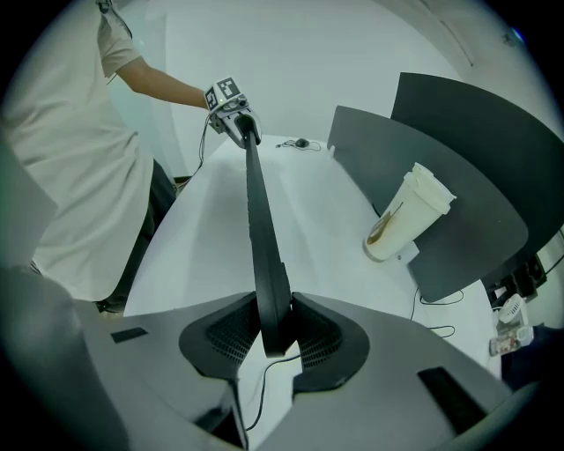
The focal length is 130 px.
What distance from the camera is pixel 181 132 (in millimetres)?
1100

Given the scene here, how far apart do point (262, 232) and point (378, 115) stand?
0.487 meters

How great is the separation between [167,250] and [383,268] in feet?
1.505

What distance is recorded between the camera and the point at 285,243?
0.266m

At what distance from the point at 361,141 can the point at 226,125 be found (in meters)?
0.445

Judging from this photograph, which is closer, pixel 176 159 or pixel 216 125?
pixel 216 125

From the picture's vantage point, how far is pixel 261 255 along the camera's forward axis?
0.357ft

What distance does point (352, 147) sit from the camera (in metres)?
0.443

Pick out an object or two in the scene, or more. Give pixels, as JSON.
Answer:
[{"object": "keyboard", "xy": [262, 225]}]

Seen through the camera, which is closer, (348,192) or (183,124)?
(348,192)

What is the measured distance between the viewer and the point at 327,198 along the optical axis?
379mm

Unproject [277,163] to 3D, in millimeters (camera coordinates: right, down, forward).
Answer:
(-14, -247, 508)

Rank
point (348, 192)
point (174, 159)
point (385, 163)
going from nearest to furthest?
point (385, 163)
point (348, 192)
point (174, 159)

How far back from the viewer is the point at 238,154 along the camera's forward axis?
54.3 centimetres

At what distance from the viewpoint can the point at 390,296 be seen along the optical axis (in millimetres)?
201

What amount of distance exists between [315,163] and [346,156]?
0.461ft

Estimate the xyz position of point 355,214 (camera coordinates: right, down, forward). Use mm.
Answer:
(211, -29, 346)

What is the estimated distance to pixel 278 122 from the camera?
114.4cm
